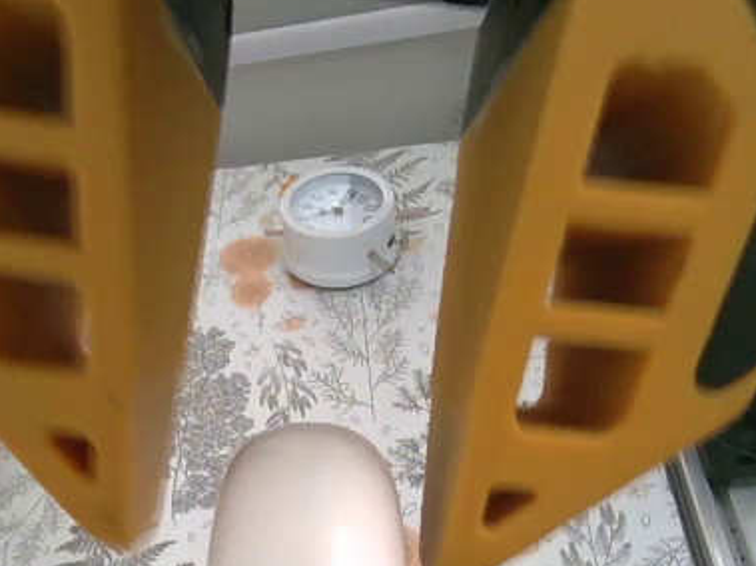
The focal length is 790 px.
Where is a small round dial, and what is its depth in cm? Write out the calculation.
Location: (336, 200)
Edge pixels: (290, 202), (381, 202)
Size in the image = 381 - 290 = 91 px
Actual size ~ 6.5 cm
Depth = focal length * actual size / size in the image = 790 * 6.5 / 91 = 56.4 cm
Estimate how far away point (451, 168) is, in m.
0.626
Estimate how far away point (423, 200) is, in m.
0.607
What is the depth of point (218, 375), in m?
0.526
